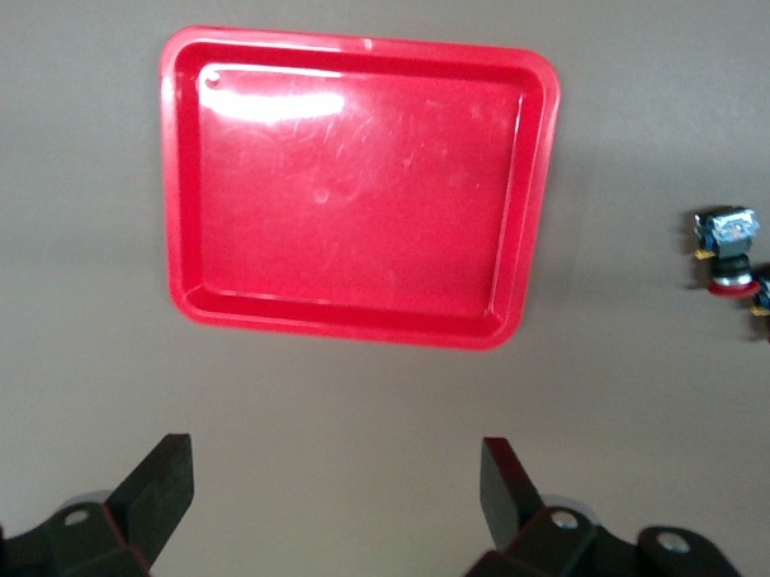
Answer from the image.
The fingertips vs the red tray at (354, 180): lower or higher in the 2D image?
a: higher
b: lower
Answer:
b
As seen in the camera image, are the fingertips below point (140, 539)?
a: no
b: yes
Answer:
a
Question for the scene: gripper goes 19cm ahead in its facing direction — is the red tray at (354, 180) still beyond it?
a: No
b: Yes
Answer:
b
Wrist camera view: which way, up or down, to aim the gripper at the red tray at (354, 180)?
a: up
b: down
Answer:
a
